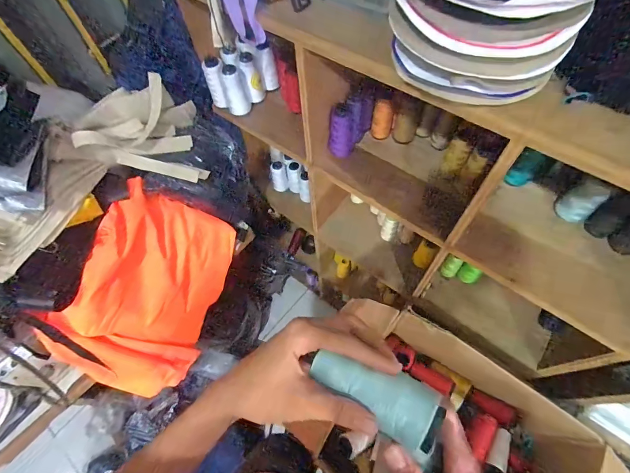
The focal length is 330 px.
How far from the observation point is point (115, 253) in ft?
2.294

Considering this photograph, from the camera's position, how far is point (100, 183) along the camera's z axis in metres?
0.706

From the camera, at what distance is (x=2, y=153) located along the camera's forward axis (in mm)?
545

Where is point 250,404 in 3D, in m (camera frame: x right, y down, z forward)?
(-0.054, 0.140, 0.271)

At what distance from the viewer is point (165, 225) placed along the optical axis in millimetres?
794

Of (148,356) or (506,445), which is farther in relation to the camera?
(148,356)

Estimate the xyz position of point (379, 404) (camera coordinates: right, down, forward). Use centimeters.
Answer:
(5.1, 13.3, 25.8)

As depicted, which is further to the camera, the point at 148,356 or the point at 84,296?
the point at 148,356

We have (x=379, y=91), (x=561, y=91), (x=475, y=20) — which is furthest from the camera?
(x=379, y=91)

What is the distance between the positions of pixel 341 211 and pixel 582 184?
68.7cm

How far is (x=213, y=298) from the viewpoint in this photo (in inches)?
36.89

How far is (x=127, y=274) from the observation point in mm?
732

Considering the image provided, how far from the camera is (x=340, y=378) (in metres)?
0.275

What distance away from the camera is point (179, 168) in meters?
0.785

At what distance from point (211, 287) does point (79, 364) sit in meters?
0.345

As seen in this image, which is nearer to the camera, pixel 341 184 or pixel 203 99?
pixel 341 184

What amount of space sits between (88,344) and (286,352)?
2.221ft

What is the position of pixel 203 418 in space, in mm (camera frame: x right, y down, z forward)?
(-96, 157, 281)

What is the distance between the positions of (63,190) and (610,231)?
1.029 metres

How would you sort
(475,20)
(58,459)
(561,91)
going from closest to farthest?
(475,20), (561,91), (58,459)

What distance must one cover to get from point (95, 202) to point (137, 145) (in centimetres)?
15.3

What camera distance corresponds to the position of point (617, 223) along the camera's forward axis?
1.909 feet

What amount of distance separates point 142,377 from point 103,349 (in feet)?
0.516
